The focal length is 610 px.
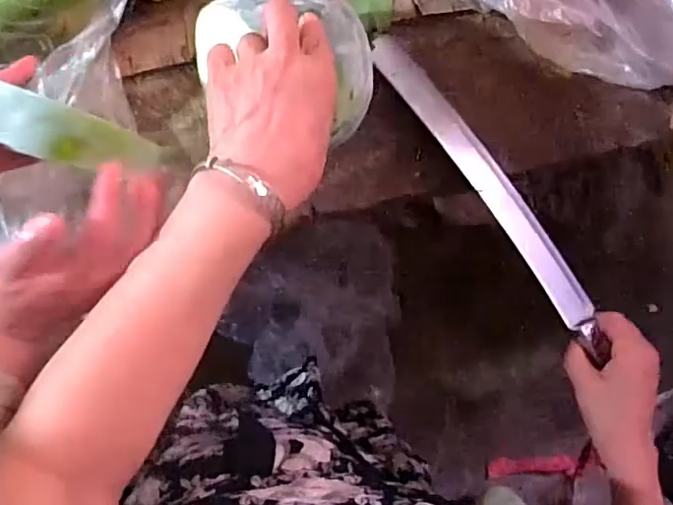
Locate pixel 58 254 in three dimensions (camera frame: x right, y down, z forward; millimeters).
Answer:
(-159, 3, 324)

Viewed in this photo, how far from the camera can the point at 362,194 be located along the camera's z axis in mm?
547

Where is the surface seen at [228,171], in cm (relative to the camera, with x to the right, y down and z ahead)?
(-5.9, -4.5, 32.7)

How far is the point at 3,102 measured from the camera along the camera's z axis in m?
0.308

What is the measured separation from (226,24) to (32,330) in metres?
0.254

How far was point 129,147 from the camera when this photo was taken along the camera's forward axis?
1.131 feet

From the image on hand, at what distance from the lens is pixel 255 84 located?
34.4 cm

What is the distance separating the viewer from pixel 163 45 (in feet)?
1.786

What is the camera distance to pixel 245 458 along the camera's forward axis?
43.4 centimetres

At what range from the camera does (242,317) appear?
3.981 ft

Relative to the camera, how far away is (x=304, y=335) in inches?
47.12

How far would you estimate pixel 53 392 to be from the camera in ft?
0.994

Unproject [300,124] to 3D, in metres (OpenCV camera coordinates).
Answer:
(-0.019, -0.072, 0.340)
